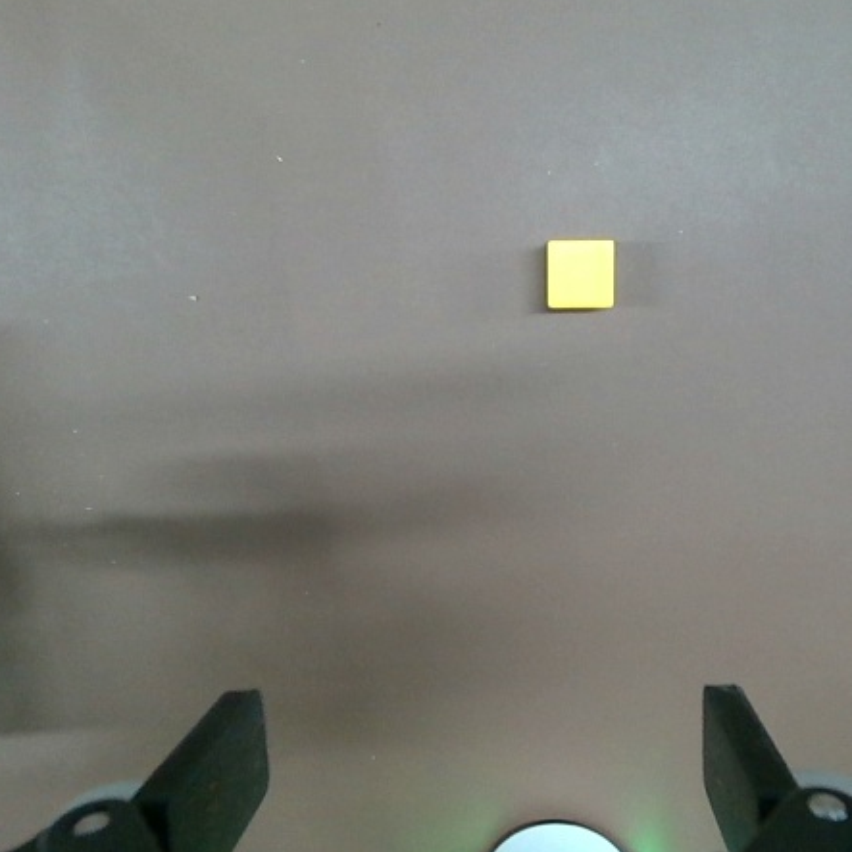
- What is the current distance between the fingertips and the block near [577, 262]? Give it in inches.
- That's about 17.1 in.
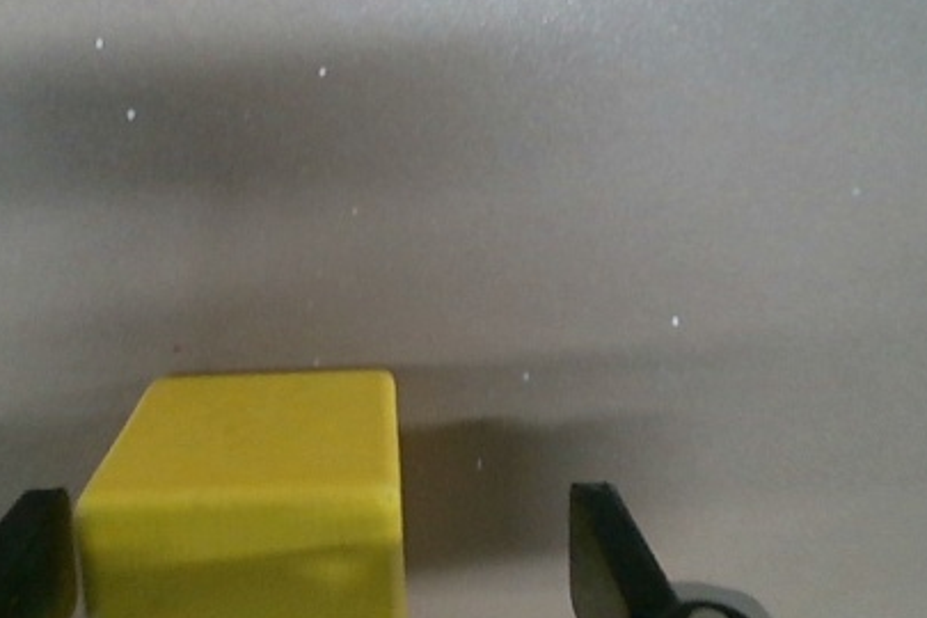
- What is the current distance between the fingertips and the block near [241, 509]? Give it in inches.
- That's about 1.3 in.
